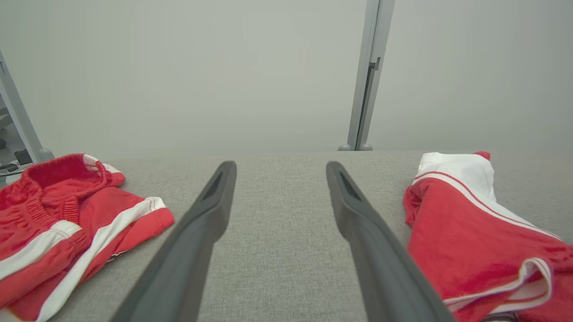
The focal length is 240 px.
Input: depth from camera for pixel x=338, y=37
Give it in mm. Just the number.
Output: 590
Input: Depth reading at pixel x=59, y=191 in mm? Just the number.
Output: 258
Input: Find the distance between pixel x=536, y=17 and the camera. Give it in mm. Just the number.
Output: 568
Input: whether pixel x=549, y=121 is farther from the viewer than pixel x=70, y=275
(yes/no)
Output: Yes
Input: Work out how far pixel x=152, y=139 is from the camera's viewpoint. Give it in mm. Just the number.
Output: 712
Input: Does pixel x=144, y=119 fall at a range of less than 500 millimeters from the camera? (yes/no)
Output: No
